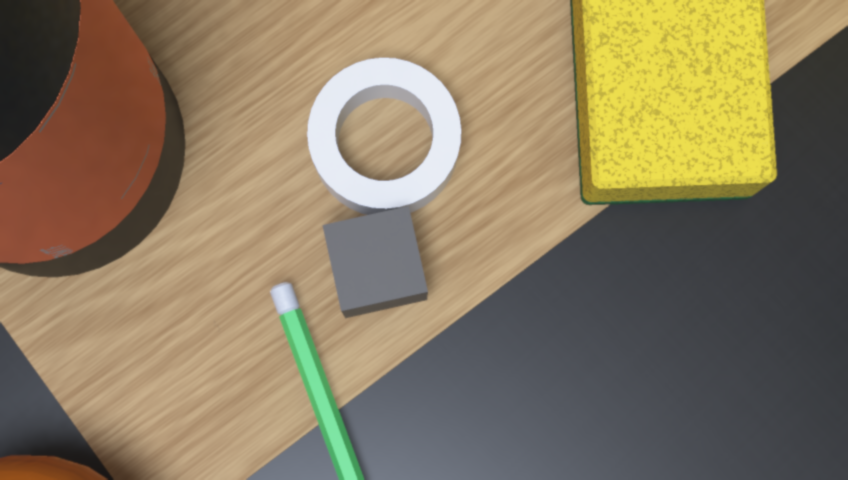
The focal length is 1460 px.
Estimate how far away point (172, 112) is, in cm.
46.9
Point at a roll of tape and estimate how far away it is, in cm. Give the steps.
Location: (377, 86)
Edges: (308, 136), (460, 136)
Size in pixels = 460 - 308 = 152 px
Real size ≈ 4.9 cm
Distance from the camera = focal length * real size / size in pixels = 1460 * 4.9 / 152 = 47.1 cm
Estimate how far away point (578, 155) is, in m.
0.489
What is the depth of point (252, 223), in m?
0.488
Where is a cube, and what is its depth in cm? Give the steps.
Location: (375, 262)
Edges: (365, 216), (386, 308)
Size in pixels = sqrt((386 - 365)^2 + (308 - 216)^2) = 94 px
Real size ≈ 3.0 cm
Distance from the camera = focal length * real size / size in pixels = 1460 * 3.0 / 94 = 46.6 cm
